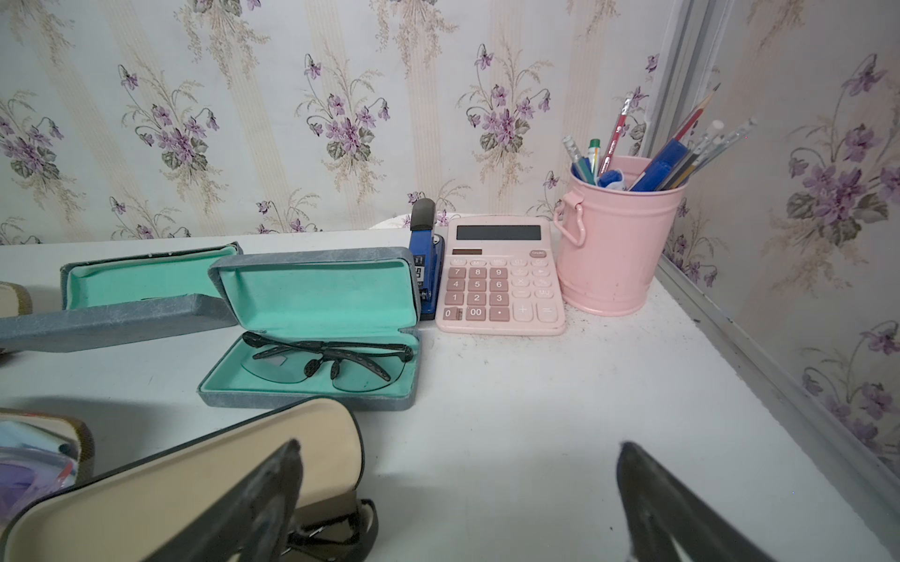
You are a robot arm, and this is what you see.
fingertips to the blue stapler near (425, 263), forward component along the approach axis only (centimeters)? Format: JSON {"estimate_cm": 24.2}
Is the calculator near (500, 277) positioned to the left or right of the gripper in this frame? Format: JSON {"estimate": "right"}
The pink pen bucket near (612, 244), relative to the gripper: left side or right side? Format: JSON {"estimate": "right"}
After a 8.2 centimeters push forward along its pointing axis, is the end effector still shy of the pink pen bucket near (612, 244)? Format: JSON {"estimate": true}
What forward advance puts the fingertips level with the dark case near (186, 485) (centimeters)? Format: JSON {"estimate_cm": 4.3}
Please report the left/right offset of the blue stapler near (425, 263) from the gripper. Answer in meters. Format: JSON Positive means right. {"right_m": -0.029}
